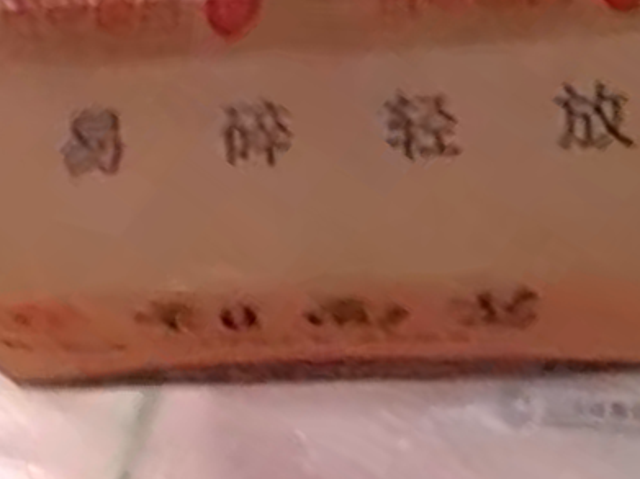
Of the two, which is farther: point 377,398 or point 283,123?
point 377,398

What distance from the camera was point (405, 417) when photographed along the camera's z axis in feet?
1.76

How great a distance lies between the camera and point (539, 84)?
444 millimetres

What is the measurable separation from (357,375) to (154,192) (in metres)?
0.14

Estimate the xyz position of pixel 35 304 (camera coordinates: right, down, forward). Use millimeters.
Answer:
(-107, 24, 449)

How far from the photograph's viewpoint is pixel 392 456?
54.0 cm

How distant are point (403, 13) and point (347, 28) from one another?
23 mm

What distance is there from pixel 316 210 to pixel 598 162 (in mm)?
104

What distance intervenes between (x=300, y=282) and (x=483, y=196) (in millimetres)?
73

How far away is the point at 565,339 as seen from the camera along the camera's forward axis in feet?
1.55

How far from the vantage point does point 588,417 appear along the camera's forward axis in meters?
0.54

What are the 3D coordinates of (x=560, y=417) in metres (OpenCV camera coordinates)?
(0.105, 0.077, 0.537)

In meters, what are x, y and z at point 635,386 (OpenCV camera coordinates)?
(0.138, 0.064, 0.539)

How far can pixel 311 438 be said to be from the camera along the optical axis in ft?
1.79

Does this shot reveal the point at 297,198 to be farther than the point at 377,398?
No

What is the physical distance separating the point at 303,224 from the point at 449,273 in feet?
0.18

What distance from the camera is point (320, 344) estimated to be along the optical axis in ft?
1.57

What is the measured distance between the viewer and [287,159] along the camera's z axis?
1.460 feet

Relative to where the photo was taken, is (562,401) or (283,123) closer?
(283,123)

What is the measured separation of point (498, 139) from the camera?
440mm

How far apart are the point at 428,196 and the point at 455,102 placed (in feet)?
0.12
